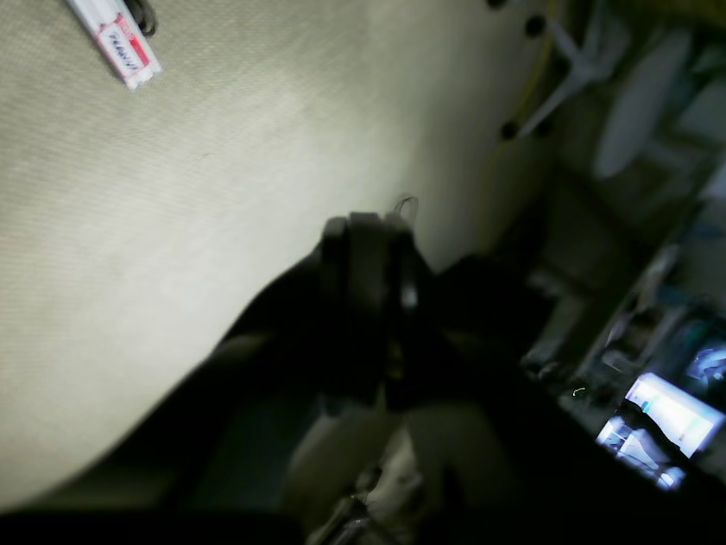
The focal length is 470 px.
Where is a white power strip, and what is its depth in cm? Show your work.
Position in the image: (104, 24)
Opposite edges: (84, 27), (125, 2)
Apparent size = √((125 - 84)² + (27 - 2)²) = 48 px
True size ≈ 6.8 cm
Distance from the camera = focal length × true size / apparent size = 470 × 6.8 / 48 = 66.6 cm
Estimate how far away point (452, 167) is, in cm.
163.0
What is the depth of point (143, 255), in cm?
95.3
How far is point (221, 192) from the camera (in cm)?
101.0
